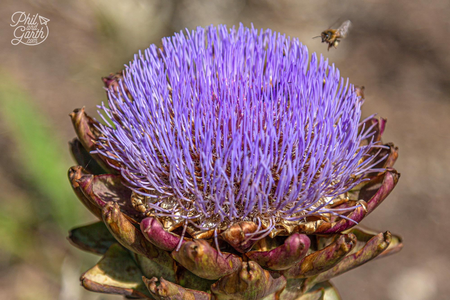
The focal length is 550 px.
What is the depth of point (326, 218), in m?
0.20
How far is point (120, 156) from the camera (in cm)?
20.9
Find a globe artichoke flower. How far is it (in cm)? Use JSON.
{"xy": [230, 171], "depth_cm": 19.4}
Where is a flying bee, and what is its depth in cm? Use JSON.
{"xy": [335, 34], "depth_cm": 24.7}
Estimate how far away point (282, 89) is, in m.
0.21
